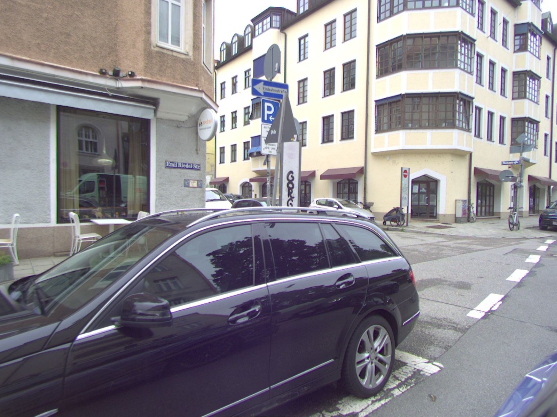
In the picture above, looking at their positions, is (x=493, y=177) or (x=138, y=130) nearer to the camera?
(x=138, y=130)

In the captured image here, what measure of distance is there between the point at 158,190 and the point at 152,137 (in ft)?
4.18

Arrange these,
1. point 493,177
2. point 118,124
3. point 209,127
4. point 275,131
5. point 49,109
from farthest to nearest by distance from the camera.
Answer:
point 493,177
point 118,124
point 209,127
point 49,109
point 275,131

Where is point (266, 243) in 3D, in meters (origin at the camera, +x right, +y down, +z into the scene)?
(-0.14, 0.38, 3.91)

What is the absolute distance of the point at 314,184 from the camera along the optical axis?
25.5m

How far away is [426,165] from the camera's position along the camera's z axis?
1992 cm

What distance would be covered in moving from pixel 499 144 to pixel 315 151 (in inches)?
479

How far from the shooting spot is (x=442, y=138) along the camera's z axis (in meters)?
19.4

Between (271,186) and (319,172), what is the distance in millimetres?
19264

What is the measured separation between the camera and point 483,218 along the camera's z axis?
74.7 feet

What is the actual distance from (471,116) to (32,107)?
21435mm

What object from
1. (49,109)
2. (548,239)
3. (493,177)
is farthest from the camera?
(493,177)

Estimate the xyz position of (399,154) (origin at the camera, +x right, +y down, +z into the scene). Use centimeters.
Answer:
(694, -299, 2025)

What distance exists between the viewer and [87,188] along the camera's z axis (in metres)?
12.3

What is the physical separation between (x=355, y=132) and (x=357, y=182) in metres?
3.11

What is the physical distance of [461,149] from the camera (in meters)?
19.9

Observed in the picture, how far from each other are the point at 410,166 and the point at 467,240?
26.1 ft

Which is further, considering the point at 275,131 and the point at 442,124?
the point at 442,124

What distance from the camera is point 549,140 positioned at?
3121 cm

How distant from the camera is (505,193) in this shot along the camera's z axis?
81.2 ft

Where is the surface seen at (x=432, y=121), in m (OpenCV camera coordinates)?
(8.55, -4.71, 19.76)

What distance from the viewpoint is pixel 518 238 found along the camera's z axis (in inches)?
555

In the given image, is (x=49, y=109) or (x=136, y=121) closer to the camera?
(x=49, y=109)
